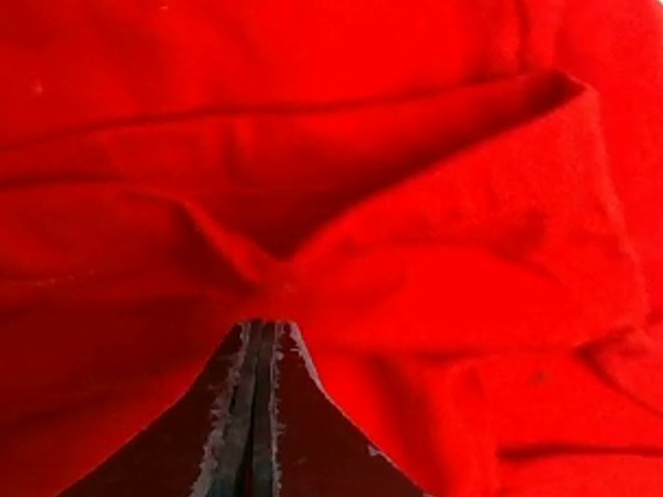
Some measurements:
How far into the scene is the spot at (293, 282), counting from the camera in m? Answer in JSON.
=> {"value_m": 0.166}
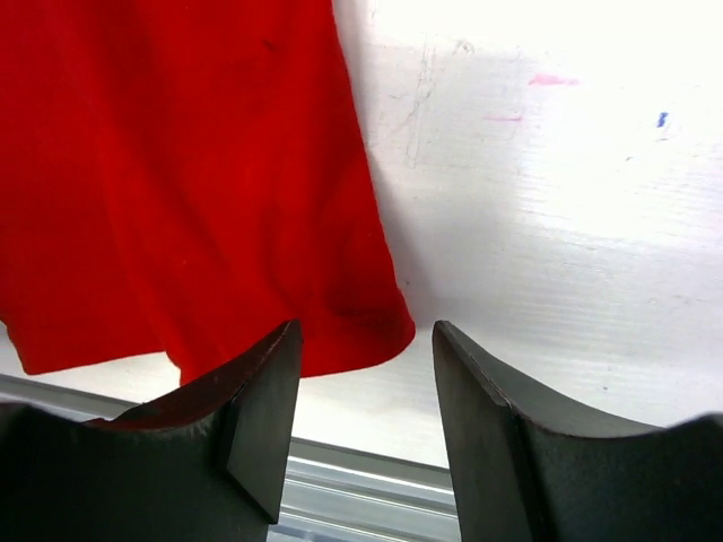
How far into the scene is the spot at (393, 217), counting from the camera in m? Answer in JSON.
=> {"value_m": 0.160}
